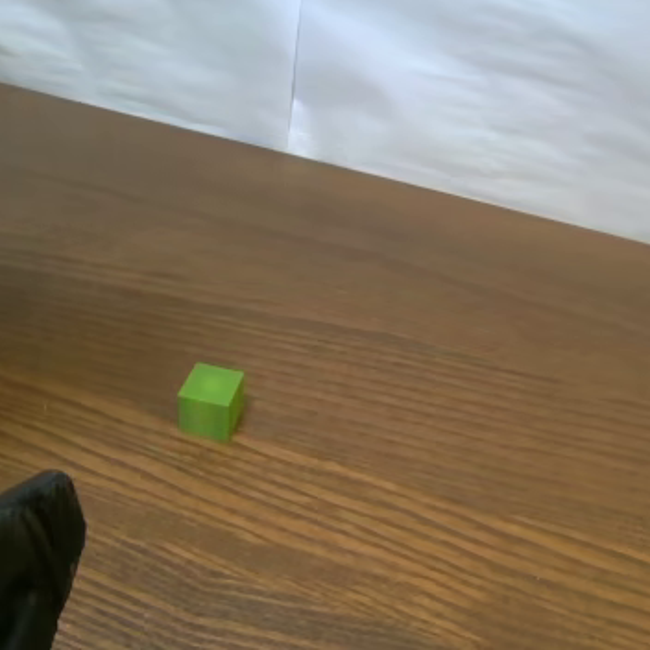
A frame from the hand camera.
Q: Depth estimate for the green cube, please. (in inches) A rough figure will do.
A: Roughly 12 in.
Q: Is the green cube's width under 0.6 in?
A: No.
